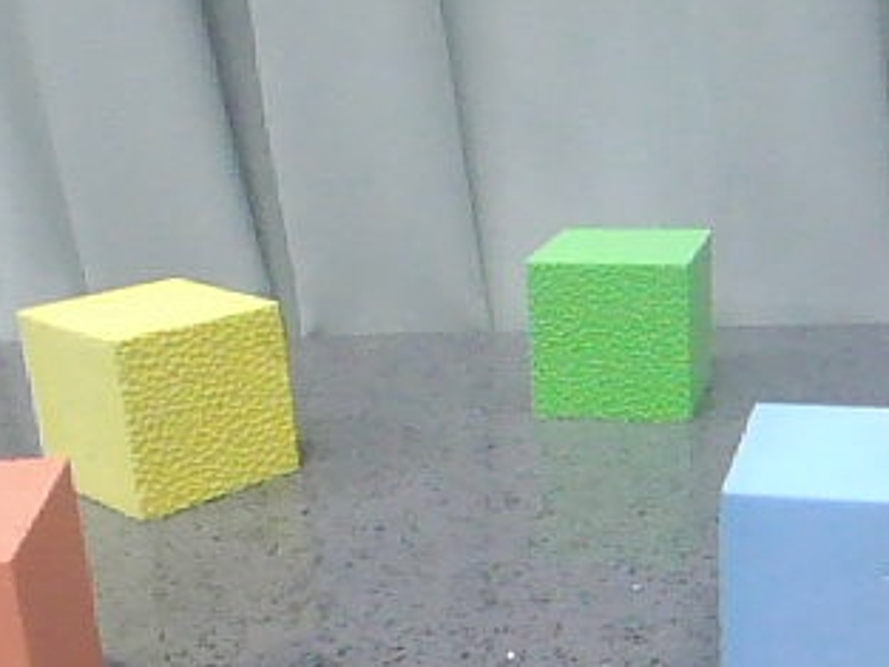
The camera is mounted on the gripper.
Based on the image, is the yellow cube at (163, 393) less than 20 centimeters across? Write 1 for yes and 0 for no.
1
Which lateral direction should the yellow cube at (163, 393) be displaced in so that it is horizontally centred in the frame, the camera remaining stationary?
Right
